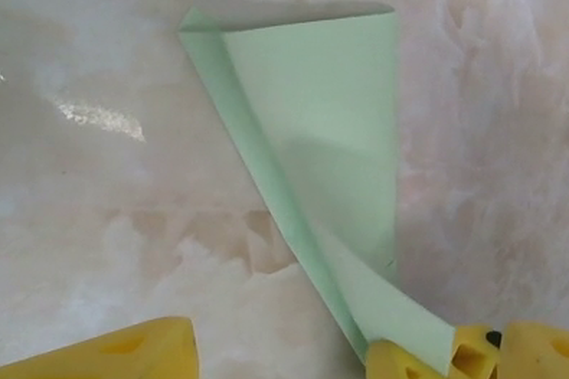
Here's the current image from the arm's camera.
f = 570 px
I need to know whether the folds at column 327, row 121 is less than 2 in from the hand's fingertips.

no

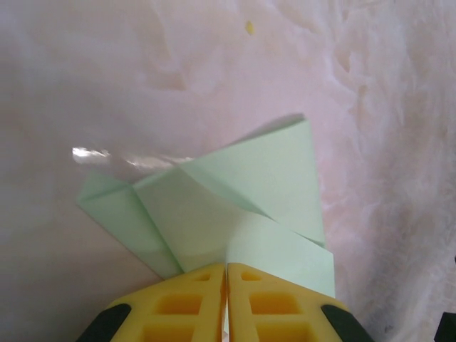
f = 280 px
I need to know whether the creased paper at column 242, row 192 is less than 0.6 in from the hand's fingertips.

no

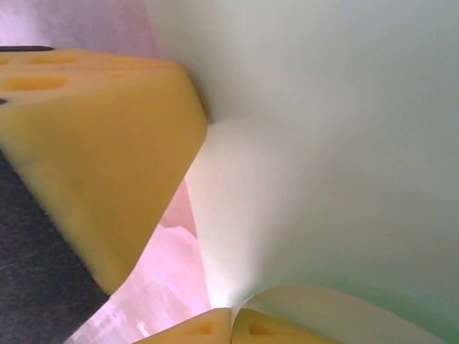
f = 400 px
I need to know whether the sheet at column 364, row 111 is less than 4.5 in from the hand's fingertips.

yes

